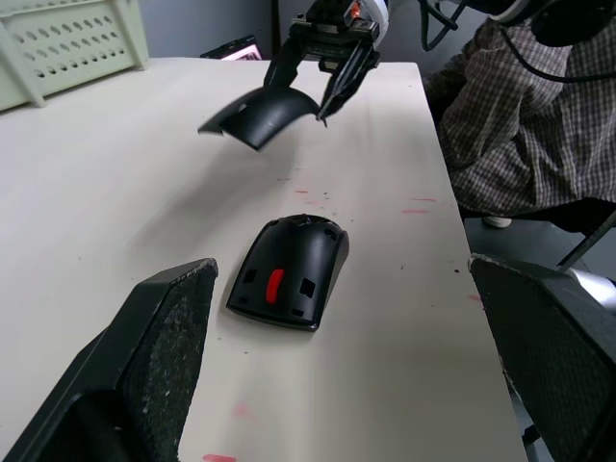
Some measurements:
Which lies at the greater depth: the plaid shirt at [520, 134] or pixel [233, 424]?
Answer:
Between the plaid shirt at [520, 134] and pixel [233, 424], the greater distance from the camera belongs to the plaid shirt at [520, 134].
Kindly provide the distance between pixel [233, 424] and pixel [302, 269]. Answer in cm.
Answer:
The estimated distance from pixel [302, 269] to pixel [233, 424] is 9.0 cm.
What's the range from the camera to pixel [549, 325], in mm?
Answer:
Pixel [549, 325] sits 70 mm from the camera.
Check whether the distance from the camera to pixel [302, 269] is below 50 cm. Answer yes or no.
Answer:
Yes
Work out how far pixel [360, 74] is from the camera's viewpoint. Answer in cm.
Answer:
The distance from the camera to pixel [360, 74] is 32.4 cm.
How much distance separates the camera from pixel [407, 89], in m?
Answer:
From where the picture was taken, pixel [407, 89] is about 0.600 m away.
